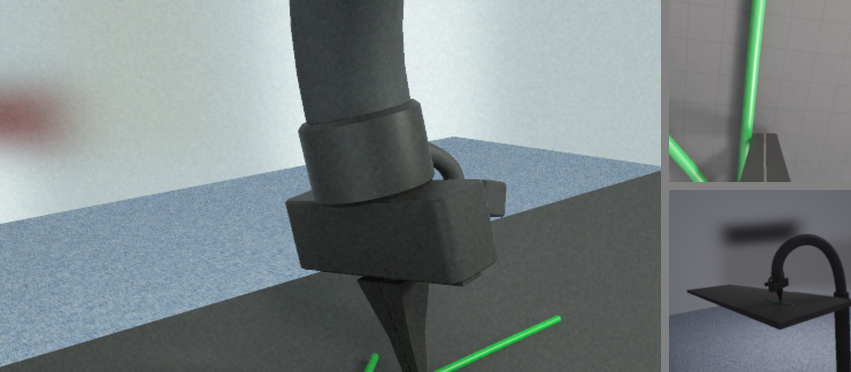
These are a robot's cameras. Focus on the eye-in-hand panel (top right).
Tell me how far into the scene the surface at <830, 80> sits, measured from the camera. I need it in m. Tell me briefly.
Estimated at 0.113 m.

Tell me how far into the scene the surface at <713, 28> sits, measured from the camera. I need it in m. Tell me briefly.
Estimated at 0.097 m.

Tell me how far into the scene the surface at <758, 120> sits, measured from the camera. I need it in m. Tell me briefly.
Estimated at 0.114 m.

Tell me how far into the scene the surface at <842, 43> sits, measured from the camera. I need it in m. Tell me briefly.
Estimated at 0.108 m.

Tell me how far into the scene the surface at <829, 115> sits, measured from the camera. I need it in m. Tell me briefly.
Estimated at 0.119 m.

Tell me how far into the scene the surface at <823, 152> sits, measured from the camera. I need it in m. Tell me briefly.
Estimated at 0.126 m.

